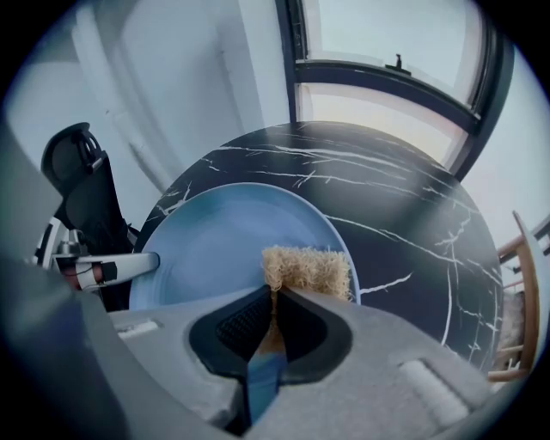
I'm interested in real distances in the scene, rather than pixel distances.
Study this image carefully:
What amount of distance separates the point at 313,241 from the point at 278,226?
0.143ft

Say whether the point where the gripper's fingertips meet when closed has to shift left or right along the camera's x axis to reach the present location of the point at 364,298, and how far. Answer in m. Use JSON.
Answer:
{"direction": "right", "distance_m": 0.093}

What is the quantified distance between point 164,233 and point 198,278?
0.267 ft

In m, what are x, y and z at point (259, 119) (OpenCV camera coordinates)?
(-0.056, -0.337, 0.372)

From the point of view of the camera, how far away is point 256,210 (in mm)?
162

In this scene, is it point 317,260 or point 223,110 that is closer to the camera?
point 317,260

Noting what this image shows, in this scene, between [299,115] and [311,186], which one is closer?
[311,186]

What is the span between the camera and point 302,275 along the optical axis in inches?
4.16

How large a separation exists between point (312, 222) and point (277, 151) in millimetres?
206

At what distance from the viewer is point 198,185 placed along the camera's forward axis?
249mm

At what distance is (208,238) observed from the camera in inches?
6.19

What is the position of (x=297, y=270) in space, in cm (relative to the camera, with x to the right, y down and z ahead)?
(1.9, 4.4, 10.7)

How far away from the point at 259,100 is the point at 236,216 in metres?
0.39

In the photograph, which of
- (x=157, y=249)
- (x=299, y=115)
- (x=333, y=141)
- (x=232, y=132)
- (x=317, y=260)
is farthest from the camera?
(x=299, y=115)

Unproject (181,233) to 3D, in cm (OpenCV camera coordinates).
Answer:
(-13.0, 1.9, 15.6)

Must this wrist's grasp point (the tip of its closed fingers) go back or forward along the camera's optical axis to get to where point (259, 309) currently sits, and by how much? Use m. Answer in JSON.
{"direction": "back", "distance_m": 0.023}

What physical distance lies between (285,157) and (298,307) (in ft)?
0.84

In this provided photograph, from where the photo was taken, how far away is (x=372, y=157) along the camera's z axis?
8.68 inches

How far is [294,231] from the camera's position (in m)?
0.15

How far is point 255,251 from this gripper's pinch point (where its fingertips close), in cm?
4.2

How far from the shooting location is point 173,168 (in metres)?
0.80

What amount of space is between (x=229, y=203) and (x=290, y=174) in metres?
0.12

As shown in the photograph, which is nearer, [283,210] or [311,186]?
[283,210]

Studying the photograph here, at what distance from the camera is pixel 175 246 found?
0.15 meters

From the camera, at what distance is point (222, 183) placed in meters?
0.23

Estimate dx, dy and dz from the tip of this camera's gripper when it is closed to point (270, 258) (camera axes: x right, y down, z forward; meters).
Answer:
(0.002, -0.020, 0.003)

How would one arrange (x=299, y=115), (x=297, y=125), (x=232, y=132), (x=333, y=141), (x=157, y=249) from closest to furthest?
(x=157, y=249) < (x=333, y=141) < (x=297, y=125) < (x=232, y=132) < (x=299, y=115)
